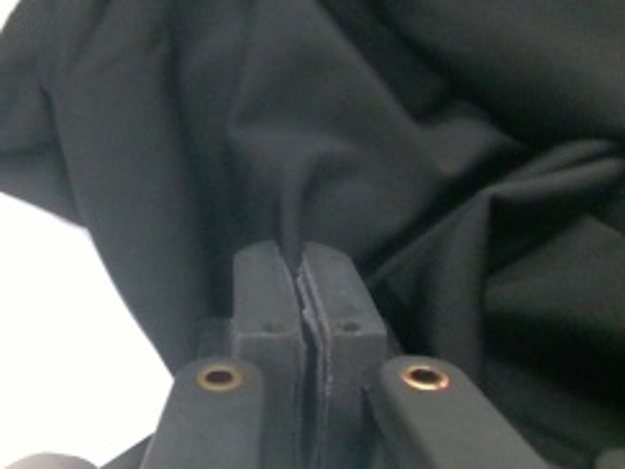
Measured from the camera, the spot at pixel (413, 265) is 13.1 cm away.
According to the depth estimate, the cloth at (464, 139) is 16.6 cm from the camera.
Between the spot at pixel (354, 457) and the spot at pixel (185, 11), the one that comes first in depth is the spot at pixel (354, 457).
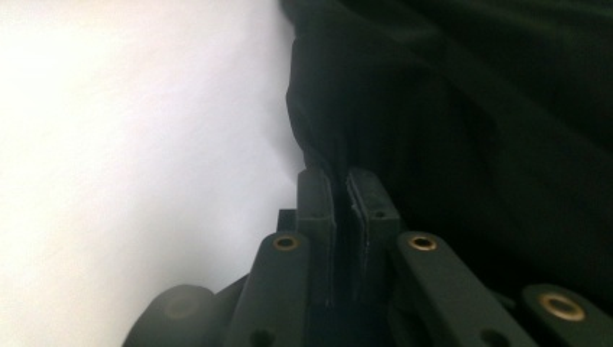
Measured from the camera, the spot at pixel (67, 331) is 10.1 cm away.
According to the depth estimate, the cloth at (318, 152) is 11.4 cm from the camera.
